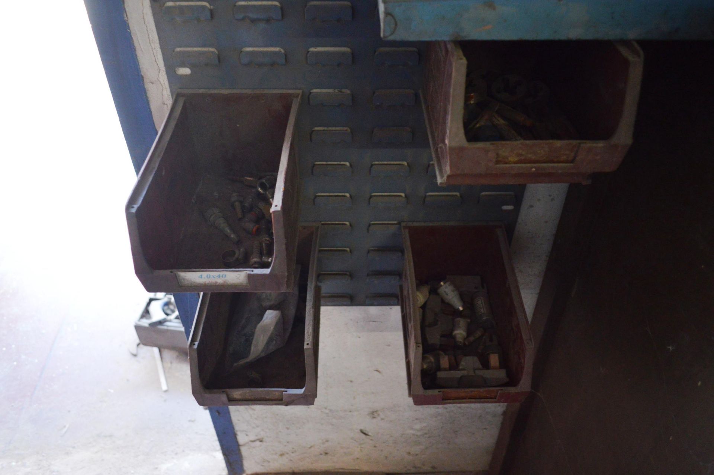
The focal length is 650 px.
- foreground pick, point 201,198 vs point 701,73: point 701,73
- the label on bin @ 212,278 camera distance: 48.3 cm
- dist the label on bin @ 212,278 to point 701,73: 37.3 cm
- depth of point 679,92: 46.4 cm
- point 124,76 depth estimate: 55.3 cm
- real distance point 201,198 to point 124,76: 12.3 cm
